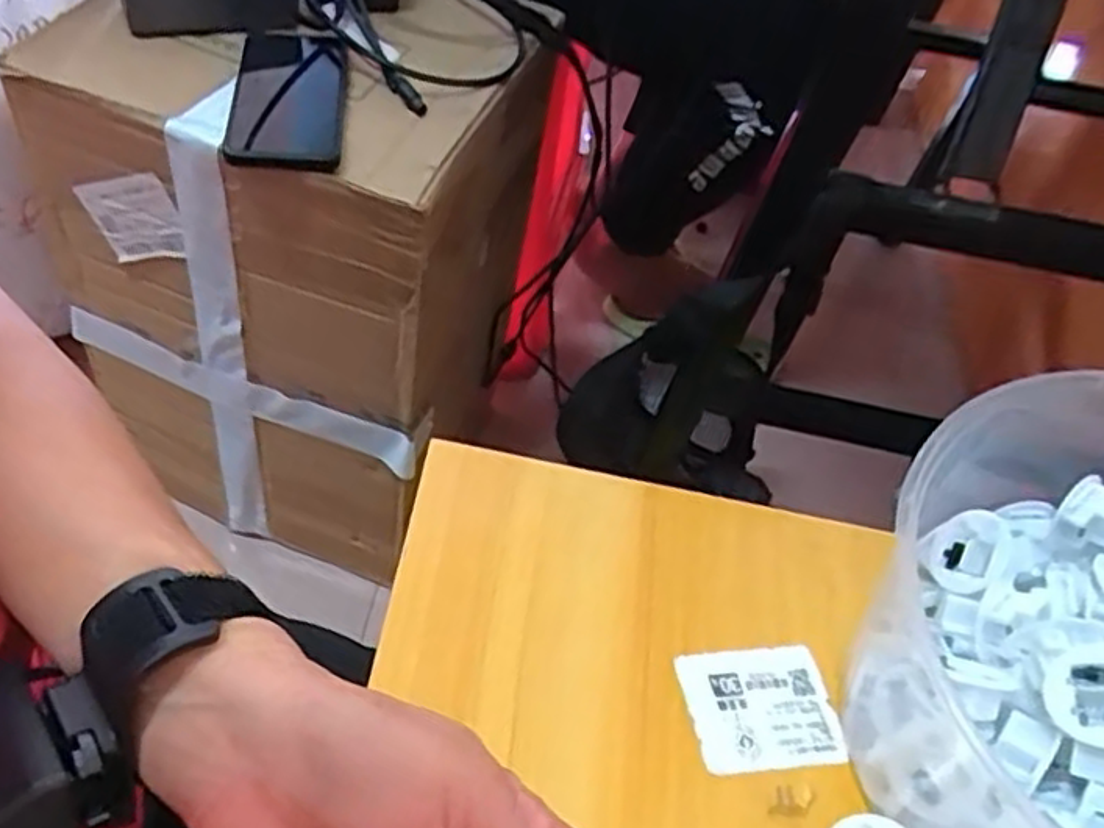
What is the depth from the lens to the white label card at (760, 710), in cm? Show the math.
Edges: (688, 715), (830, 700)
Physical size across the line of sight: about 5.7 cm
Apparent size = sqrt((830 - 688)^2 + (715 - 700)^2) = 143 px
Focal length: about 890 px
Distance from the camera = focal length * physical size / apparent size = 890 * 5.7 / 143 = 35.5 cm
